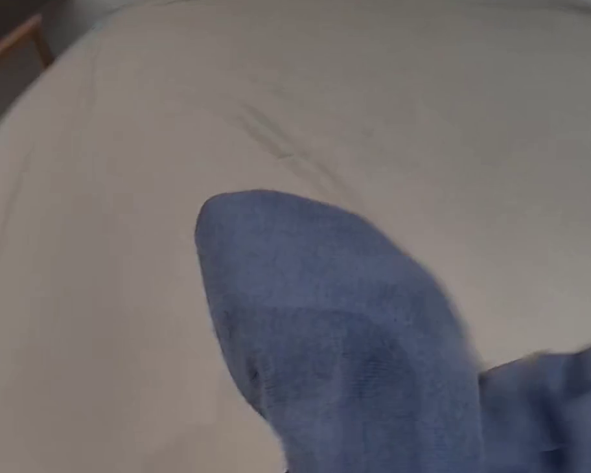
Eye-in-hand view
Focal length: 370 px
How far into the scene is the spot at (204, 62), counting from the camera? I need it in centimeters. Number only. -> 56.1
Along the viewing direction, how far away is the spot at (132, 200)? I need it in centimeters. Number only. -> 38.1
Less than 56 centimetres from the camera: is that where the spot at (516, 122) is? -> yes
